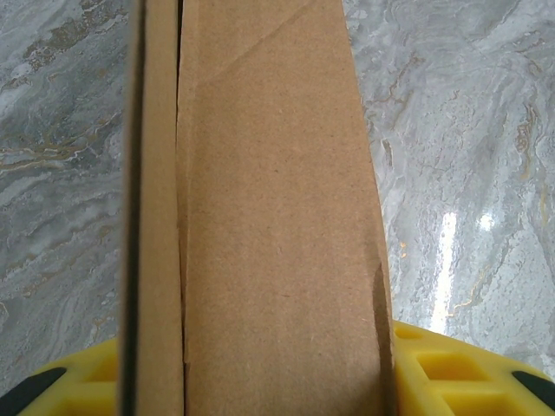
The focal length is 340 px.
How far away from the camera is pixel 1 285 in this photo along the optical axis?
0.746ft

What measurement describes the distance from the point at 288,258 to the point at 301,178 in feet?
0.06

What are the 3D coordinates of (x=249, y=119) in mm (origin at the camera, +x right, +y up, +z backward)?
(-8, 22, -84)

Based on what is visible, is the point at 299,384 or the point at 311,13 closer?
the point at 299,384

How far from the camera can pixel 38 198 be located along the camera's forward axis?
9.77 inches

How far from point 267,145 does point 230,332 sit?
0.04 metres

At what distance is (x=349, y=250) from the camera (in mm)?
78

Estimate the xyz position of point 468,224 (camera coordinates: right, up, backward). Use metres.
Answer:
(0.145, -0.012, -0.262)

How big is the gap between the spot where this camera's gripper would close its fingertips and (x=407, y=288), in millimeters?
176

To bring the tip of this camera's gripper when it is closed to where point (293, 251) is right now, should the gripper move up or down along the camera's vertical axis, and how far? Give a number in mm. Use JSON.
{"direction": "up", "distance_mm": 25}

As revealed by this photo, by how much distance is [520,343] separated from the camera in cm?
23.5

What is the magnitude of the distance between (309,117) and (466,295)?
0.22 m

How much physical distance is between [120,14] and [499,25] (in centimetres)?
36.4

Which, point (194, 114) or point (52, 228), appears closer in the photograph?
point (194, 114)

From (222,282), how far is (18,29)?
1.169ft

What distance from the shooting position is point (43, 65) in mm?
285

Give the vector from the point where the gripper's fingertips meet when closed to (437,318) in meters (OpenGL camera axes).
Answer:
(0.108, -0.042, -0.145)

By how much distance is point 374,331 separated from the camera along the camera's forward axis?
2.83 inches

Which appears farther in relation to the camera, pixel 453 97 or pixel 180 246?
pixel 453 97

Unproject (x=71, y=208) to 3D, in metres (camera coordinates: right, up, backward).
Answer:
(-0.154, 0.000, -0.247)

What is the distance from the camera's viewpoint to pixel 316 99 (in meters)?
0.09

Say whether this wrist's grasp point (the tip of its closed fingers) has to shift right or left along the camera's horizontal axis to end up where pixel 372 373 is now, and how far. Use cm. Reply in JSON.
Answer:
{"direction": "right", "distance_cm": 1.7}

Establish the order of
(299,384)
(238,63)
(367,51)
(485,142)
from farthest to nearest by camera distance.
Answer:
(367,51), (485,142), (238,63), (299,384)

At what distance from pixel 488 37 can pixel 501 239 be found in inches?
7.99

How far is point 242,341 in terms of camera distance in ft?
0.23

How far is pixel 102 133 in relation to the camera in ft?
0.88

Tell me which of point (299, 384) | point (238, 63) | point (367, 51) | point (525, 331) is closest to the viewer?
point (299, 384)
